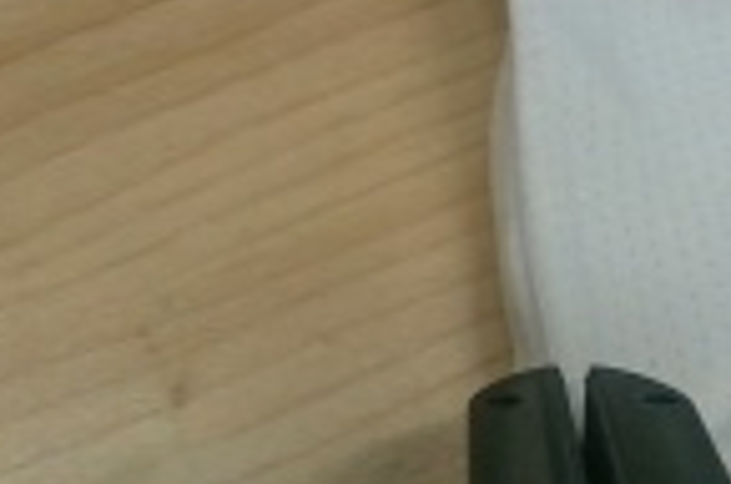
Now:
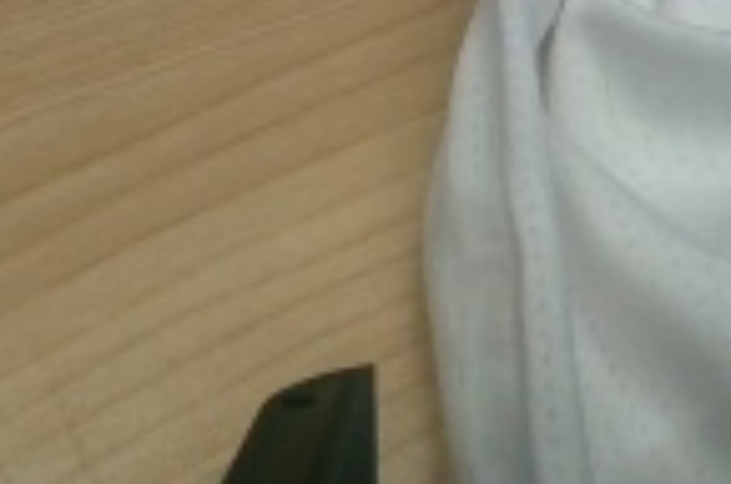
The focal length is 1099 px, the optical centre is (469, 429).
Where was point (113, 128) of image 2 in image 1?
out of view
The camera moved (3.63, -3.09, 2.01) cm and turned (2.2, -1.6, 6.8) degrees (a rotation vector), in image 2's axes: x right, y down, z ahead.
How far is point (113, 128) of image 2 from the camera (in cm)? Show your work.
Match in image 1: out of view, so can't triangulate
Estimated depth: about 14.0 cm
